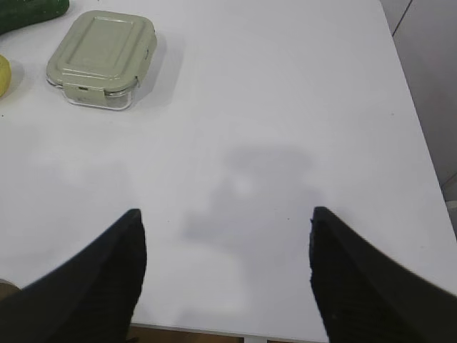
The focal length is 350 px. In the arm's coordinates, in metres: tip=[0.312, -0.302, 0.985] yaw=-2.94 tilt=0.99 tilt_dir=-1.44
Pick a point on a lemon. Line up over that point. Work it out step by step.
Lemon: pixel (3, 74)
Going straight down, the gripper lands at: (197, 324)
Gap right in the picture ≈ -0.235 m
Gap up in the picture ≈ 0.269 m
Picture right, in the arm's axes = (cos(yaw), sin(yaw)) = (cos(-2.94), sin(-2.94)) = (-0.980, -0.200)
Picture up, in the arm's axes = (-sin(yaw), cos(yaw)) = (0.200, -0.980)
Move = gap right * picture right + gap up * picture up = -0.235 * (-0.980, -0.200) + 0.269 * (0.200, -0.980) = (0.284, -0.217) m
Target = tip + move = (0.312, -0.302) + (0.284, -0.217) = (0.596, -0.519) m
Length of the move = sqrt(0.284^2 + (-0.217)^2) = 0.357 m
Lined up before moving (within 0.02 m)? 0.357 >= 0.02, so no
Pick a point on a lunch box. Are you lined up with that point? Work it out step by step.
Lunch box: pixel (104, 56)
Going straight down, the gripper lands at: (197, 324)
Gap right in the picture ≈ -0.116 m
Gap up in the picture ≈ 0.278 m
Picture right, in the arm's axes = (cos(yaw), sin(yaw)) = (cos(-2.94), sin(-2.94)) = (-0.980, -0.200)
Picture up, in the arm's axes = (-sin(yaw), cos(yaw)) = (0.200, -0.980)
Move = gap right * picture right + gap up * picture up = -0.116 * (-0.980, -0.200) + 0.278 * (0.200, -0.980) = (0.169, -0.249) m
Target = tip + move = (0.312, -0.302) + (0.169, -0.249) = (0.481, -0.551) m
Length of the move = sqrt(0.169^2 + (-0.249)^2) = 0.301 m
Lined up (within 0.02 m)? 0.301 >= 0.02, so no
